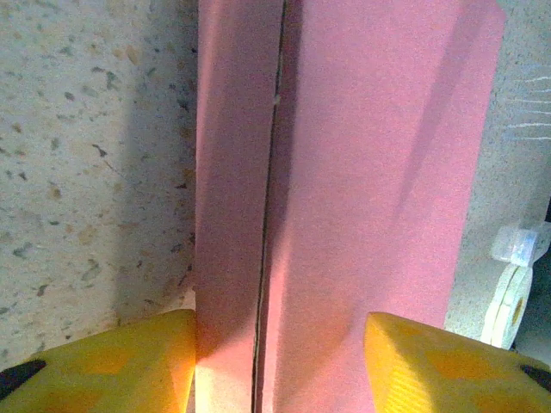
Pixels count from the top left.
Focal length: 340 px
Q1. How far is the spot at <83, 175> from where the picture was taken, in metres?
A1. It's about 0.072 metres away.

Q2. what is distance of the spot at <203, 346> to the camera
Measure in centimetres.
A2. The camera is 9.5 centimetres from the spot at <203, 346>.

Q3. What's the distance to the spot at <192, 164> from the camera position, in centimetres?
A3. 8.9 centimetres from the camera.

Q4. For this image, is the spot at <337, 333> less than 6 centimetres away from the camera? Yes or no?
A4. no

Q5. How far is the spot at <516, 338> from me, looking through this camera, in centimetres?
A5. Its depth is about 58.2 centimetres.

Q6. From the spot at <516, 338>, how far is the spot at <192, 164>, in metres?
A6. I'd say 0.708 metres.

